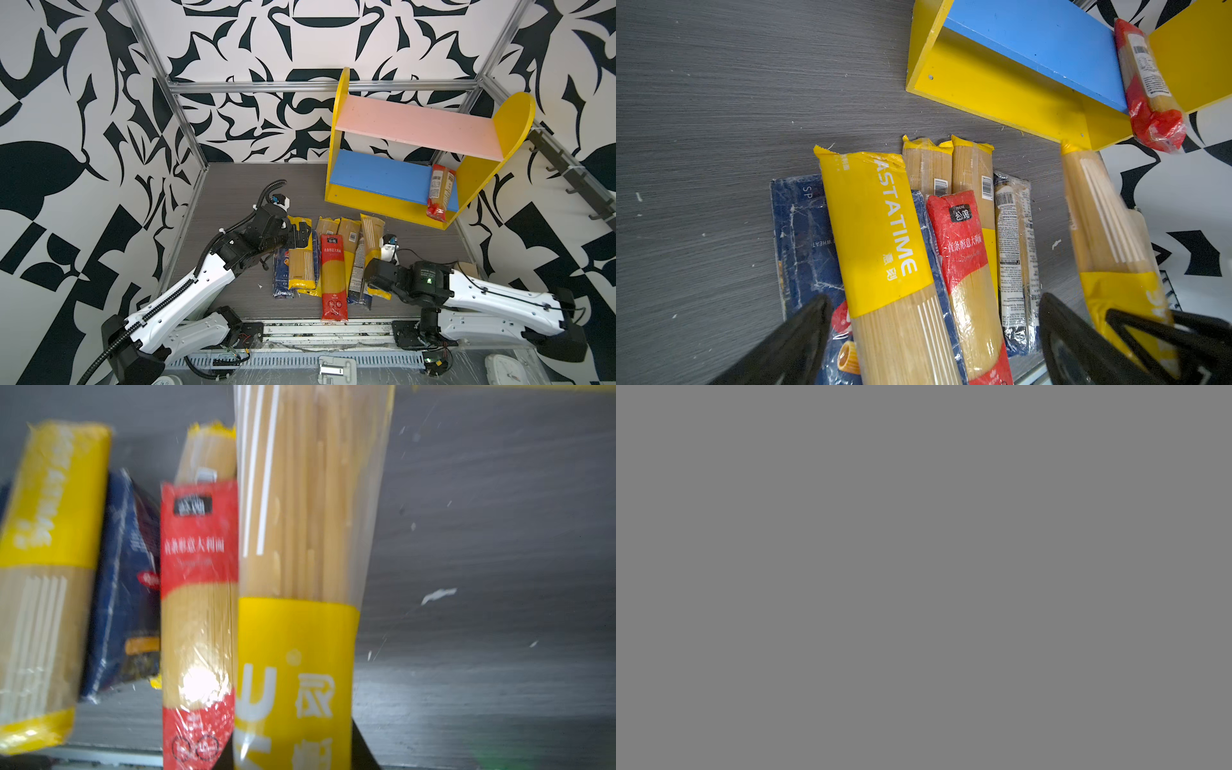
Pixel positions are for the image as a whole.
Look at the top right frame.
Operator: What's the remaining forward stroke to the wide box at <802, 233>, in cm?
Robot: 9.2 cm forward.
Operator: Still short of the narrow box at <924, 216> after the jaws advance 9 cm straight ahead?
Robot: yes
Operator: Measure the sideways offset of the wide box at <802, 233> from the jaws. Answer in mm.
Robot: About 113 mm left, I think.
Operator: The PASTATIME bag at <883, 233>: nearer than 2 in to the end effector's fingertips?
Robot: no
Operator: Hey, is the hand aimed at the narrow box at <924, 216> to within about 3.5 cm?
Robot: no
